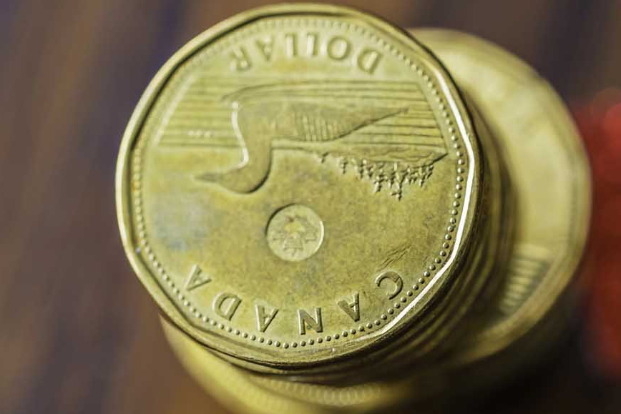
For the top coin at (298,183), the width is 26 millimetres.
Along the camera's viewing axis, the top coin at (298,183) is 104 millimetres out.
